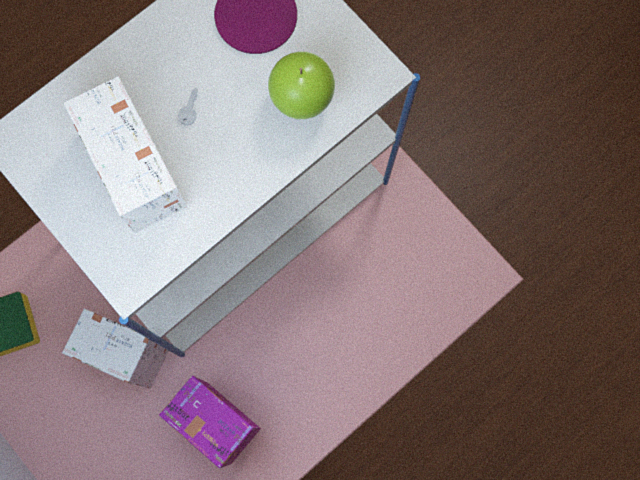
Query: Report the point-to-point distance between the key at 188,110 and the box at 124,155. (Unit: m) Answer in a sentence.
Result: The key at 188,110 and the box at 124,155 are 0.11 metres apart.
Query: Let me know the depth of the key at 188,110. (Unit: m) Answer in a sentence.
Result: From the look of it, the key at 188,110 is 0.90 metres from the camera.
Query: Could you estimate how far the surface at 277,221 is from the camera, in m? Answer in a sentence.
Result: The distance from the camera to the surface at 277,221 is 1.07 metres.
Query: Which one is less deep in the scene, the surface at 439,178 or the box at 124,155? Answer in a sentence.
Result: Between the surface at 439,178 and the box at 124,155, the one more in the foreground is the box at 124,155.
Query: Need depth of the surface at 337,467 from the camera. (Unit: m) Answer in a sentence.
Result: The camera is separated from the surface at 337,467 by 2.03 metres.
